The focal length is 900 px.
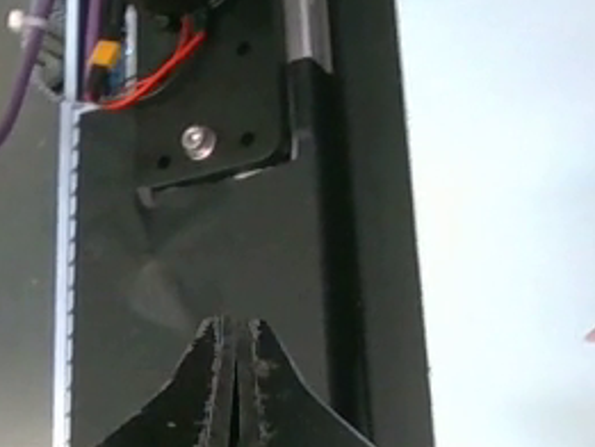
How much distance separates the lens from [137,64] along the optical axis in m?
0.363

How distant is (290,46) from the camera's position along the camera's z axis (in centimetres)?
33.0

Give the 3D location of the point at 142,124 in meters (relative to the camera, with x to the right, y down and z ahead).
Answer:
(-0.060, -0.042, 0.353)

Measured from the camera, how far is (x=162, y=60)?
1.159ft

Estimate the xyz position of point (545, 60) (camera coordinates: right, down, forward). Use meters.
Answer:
(0.088, -0.058, 0.313)

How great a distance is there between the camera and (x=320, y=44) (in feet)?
1.097

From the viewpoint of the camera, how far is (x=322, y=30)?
339mm

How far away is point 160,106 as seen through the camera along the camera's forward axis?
0.351 metres

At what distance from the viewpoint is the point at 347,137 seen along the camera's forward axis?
1.084 ft

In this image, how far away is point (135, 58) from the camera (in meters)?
0.364

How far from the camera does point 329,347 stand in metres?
0.301
